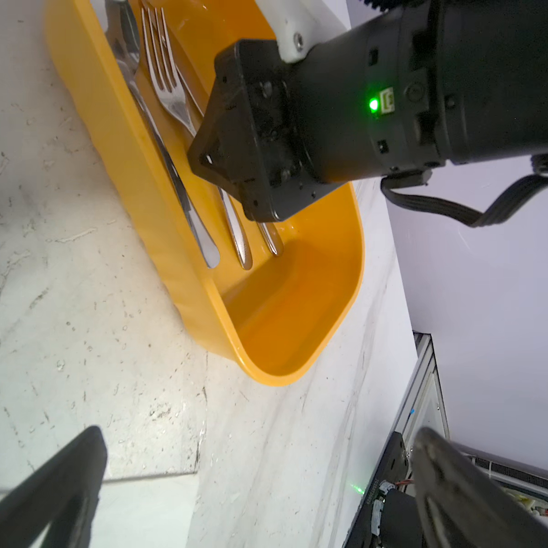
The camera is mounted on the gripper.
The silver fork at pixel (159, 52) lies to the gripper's left.
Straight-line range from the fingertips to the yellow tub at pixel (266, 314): fifteen centimetres.
